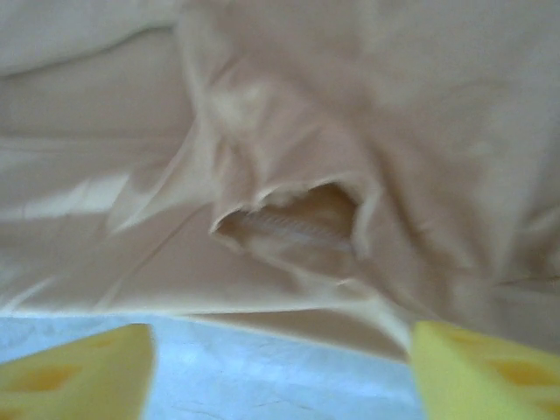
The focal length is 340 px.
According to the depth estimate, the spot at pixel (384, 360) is 14.5 cm from the camera.
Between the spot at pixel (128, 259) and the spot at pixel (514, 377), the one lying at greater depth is the spot at pixel (128, 259).
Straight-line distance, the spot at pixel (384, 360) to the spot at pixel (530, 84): 12.5 cm.
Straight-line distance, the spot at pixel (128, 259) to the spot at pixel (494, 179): 16.6 cm.
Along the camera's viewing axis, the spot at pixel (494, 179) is 13.6 cm out.
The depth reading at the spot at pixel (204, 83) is 15.5 cm.
